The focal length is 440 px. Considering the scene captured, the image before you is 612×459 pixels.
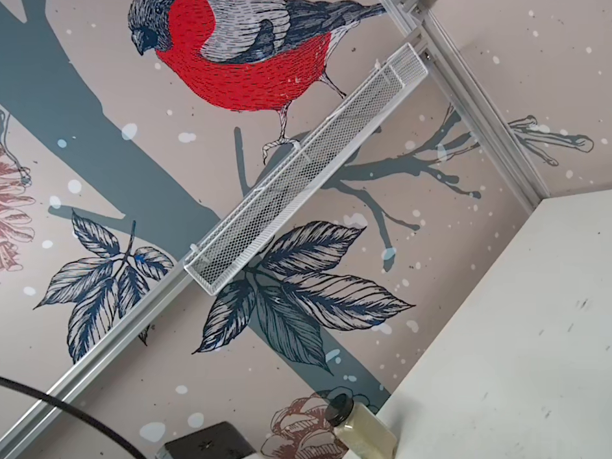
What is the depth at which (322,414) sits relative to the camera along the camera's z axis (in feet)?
2.378

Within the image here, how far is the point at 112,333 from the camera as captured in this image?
629 millimetres

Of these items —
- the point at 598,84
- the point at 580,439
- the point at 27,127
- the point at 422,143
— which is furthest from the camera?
the point at 422,143

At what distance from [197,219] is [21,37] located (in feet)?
0.990

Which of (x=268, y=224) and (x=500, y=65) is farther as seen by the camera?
(x=500, y=65)

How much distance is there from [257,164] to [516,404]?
19.60 inches

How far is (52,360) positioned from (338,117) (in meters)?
0.522

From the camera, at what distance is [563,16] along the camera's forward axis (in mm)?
585

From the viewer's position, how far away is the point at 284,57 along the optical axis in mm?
742

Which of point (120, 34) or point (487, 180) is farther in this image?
point (487, 180)

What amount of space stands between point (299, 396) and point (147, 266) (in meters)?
0.305

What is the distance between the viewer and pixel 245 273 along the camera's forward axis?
71.2 centimetres

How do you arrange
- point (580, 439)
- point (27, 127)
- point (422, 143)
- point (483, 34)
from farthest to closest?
point (422, 143) > point (483, 34) > point (27, 127) > point (580, 439)

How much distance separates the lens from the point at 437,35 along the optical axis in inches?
30.27

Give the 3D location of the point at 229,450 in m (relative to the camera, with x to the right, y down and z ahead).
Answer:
(-0.028, 0.078, 0.162)

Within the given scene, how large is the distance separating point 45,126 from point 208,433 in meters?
0.611

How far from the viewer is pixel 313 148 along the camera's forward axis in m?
0.691

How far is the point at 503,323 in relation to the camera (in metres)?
0.595

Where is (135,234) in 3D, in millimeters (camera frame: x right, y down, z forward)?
(-240, 12, 681)

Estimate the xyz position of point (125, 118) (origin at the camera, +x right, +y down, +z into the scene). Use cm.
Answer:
(-24.8, -14.2, 68.6)

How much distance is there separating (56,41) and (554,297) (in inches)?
29.40

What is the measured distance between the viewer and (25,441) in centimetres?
60.4

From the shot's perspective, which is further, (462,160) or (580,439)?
(462,160)
